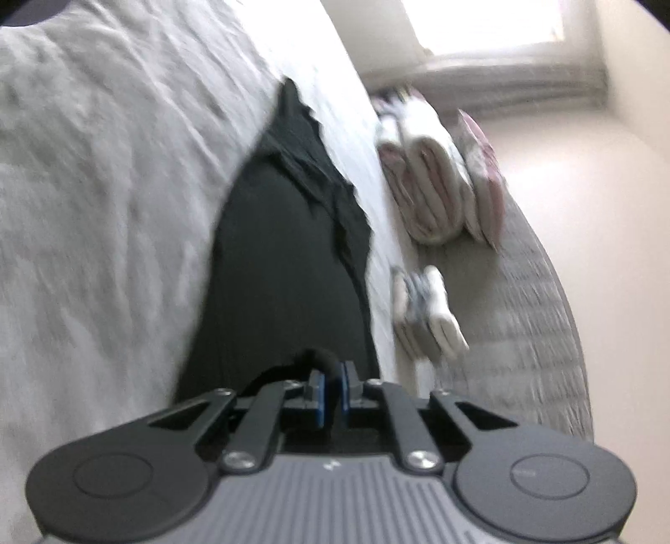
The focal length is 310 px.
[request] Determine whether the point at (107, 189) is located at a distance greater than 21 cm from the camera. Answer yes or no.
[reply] no
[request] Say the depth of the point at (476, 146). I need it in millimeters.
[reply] It's about 1185 mm away.
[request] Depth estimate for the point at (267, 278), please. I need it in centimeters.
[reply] 25.2 cm.
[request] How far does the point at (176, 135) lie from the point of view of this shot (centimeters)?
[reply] It's 17.2 cm away.
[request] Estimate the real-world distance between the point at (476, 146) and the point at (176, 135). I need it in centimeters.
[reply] I get 138.7 cm.
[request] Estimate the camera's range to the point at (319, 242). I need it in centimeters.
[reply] Roughly 37.6 cm.
